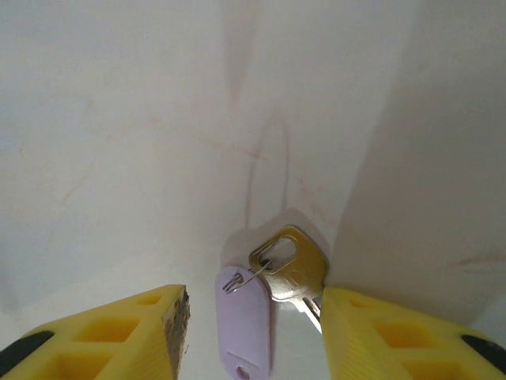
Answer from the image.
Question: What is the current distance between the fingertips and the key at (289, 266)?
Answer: roughly 1.5 centimeters

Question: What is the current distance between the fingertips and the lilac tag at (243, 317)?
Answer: roughly 2.3 centimeters

